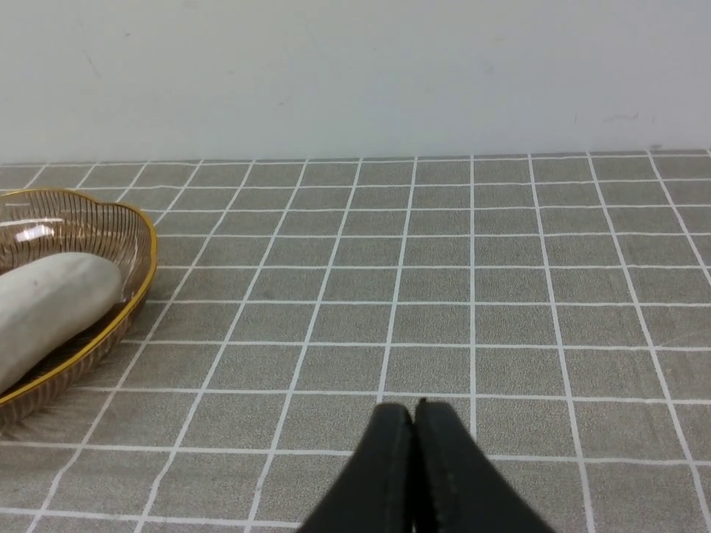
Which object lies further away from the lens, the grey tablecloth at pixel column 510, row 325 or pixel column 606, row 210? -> pixel column 606, row 210
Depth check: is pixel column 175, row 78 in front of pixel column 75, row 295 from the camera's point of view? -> no
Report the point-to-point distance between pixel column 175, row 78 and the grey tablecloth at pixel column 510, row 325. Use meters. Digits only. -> 0.364
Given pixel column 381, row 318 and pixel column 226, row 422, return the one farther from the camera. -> pixel column 381, row 318
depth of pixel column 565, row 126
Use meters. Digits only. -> 0.551
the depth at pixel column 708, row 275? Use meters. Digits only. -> 0.400
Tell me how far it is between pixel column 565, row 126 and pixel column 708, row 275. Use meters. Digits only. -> 0.198
